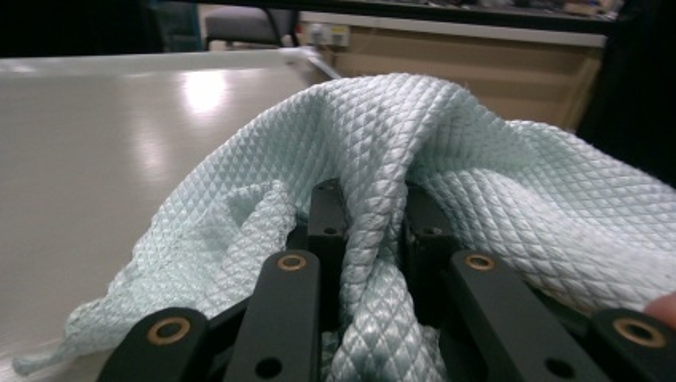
What's the camera's distance to the spot at (542, 23)? Tell me briefly.
Maybe 128.6 cm.
From the camera, how far is the spot at (640, 27)? Tell me briefly.
Roughly 98.3 cm from the viewpoint.
Which one is closer up, the spot at (273, 24) or the spot at (267, 296)? Answer in a sentence.
The spot at (267, 296) is closest.
For this image, determine the depth of the spot at (91, 31). Answer in a sentence.
The camera is 118.2 cm from the spot at (91, 31).
Estimate how far the spot at (608, 66) lies from the spot at (542, 23) in the physical scene. Answer in a sentence.
My estimate is 31.9 cm.
